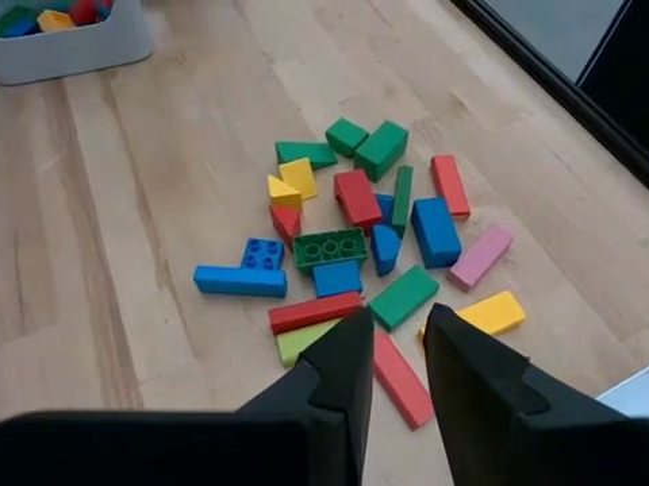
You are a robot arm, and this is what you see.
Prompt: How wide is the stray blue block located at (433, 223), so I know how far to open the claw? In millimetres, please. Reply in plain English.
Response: It's about 36 mm across.

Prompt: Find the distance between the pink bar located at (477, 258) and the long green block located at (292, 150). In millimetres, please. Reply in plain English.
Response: I'd say 218 mm.

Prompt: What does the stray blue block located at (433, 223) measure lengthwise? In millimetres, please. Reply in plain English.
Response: I make the stray blue block located at (433, 223) about 68 mm.

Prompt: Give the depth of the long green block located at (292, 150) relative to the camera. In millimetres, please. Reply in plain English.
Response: Somewhere near 457 mm.

